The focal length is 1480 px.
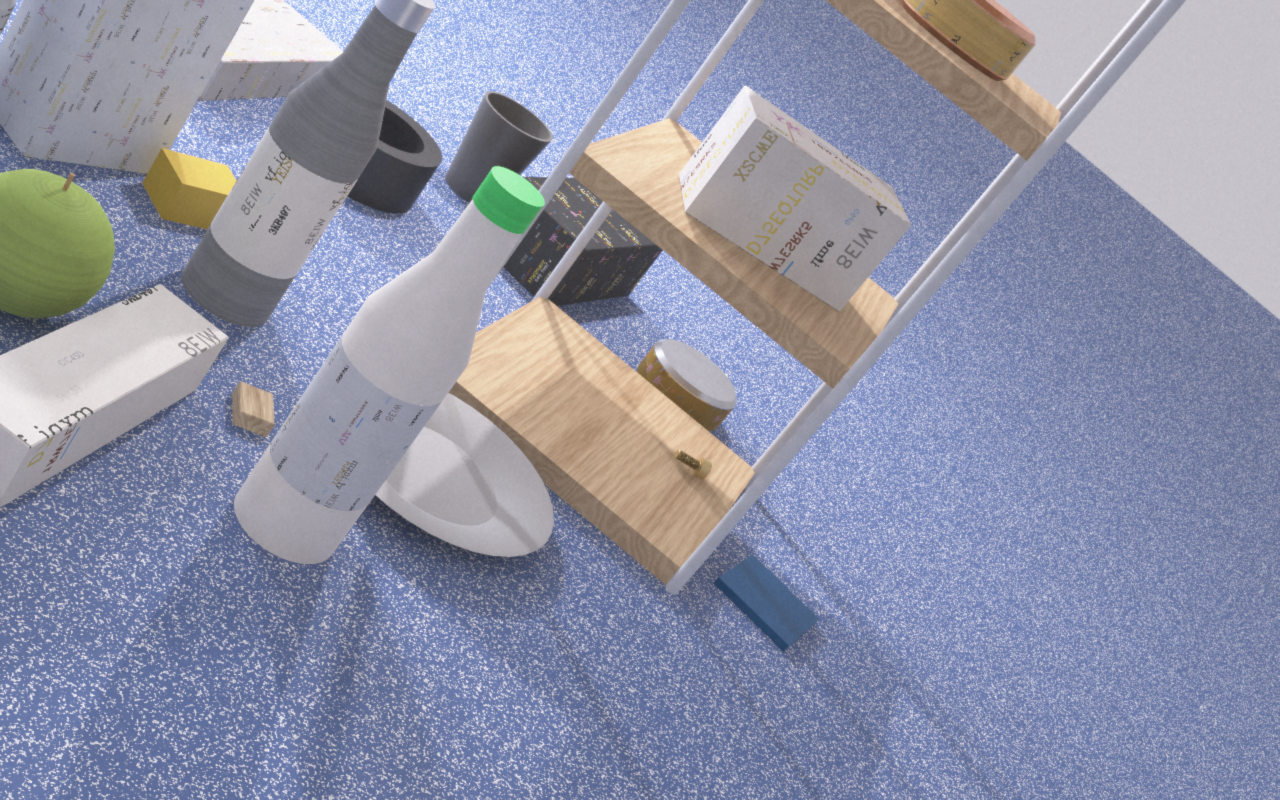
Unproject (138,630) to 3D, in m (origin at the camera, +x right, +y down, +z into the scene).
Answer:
(-0.226, 0.104, 0.667)

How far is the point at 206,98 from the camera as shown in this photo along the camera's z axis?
3.740 feet

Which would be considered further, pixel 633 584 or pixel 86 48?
pixel 633 584

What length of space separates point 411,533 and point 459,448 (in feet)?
0.367

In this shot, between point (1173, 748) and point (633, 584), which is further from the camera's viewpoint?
point (1173, 748)

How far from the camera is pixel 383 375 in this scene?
2.360 feet

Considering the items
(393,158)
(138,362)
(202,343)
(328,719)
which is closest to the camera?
(328,719)

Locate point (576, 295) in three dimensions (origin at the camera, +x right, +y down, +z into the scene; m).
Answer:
(-0.054, -0.089, 1.266)

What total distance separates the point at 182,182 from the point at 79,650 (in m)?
0.405

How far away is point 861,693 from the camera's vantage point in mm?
1044

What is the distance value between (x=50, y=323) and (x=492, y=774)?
1.124 ft

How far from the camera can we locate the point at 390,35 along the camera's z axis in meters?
0.846

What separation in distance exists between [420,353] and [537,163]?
2.702ft

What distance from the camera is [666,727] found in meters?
0.863

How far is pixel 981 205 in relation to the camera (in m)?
1.083

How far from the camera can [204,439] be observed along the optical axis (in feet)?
2.647

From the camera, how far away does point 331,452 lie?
2.425 ft
